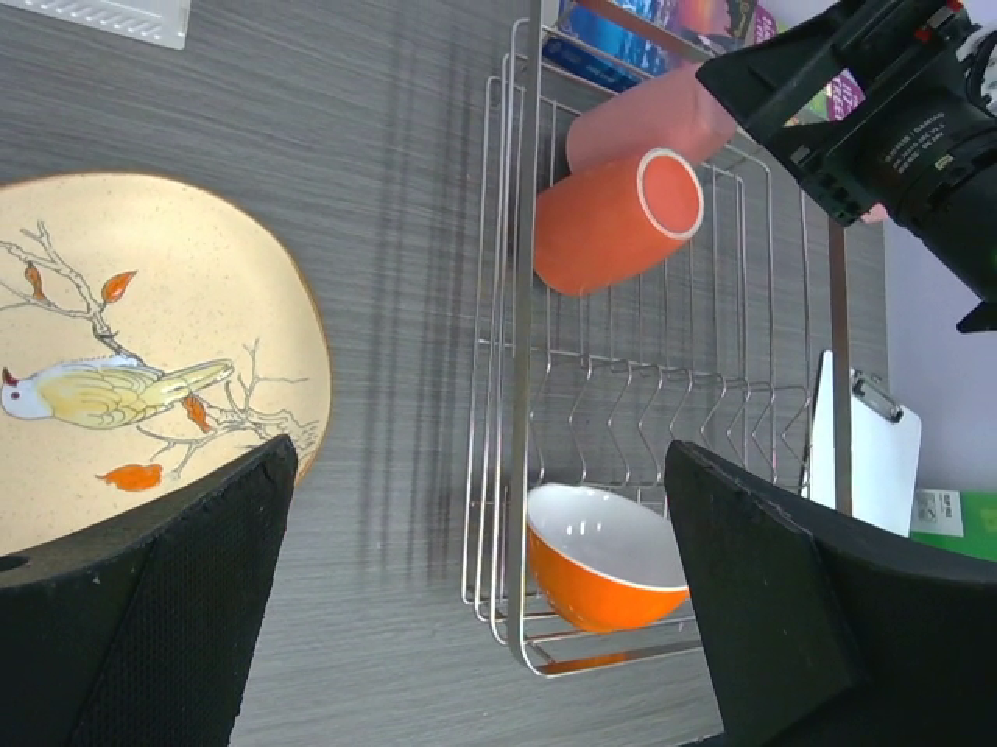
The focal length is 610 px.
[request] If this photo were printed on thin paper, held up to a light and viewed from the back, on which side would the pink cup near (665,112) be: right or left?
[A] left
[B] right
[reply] [A] left
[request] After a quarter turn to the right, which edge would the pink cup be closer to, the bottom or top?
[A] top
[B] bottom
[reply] [B] bottom
